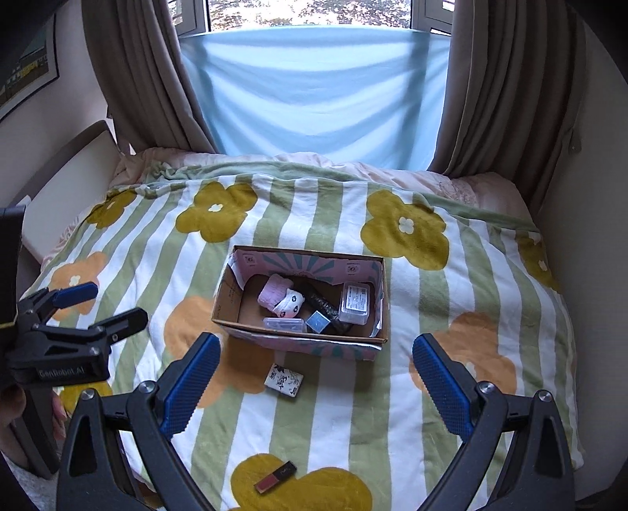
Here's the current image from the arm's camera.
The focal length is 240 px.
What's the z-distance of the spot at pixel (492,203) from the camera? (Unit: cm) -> 64.8 centimetres
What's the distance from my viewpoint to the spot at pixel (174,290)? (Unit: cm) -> 53.3 centimetres
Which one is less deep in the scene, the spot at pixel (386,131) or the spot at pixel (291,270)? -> the spot at pixel (291,270)
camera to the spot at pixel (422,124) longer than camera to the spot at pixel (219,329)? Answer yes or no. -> yes
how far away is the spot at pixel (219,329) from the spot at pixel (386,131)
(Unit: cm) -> 96.9 centimetres
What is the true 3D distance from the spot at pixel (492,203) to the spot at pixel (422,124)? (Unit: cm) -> 44.6 centimetres
